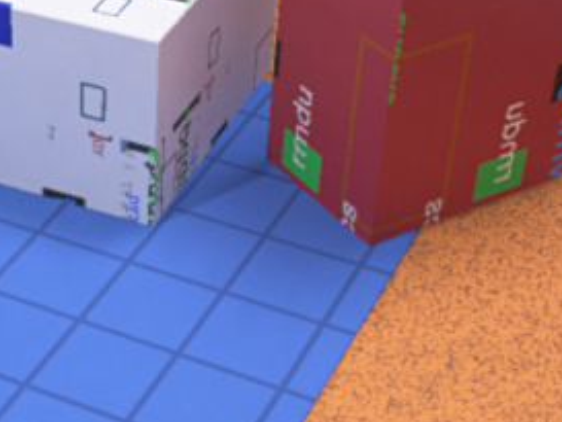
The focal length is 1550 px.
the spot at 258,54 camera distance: 0.621 m
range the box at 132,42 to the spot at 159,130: 0.035 m
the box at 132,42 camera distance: 0.509 m
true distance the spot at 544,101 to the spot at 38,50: 0.180 m
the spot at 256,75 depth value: 0.626 m
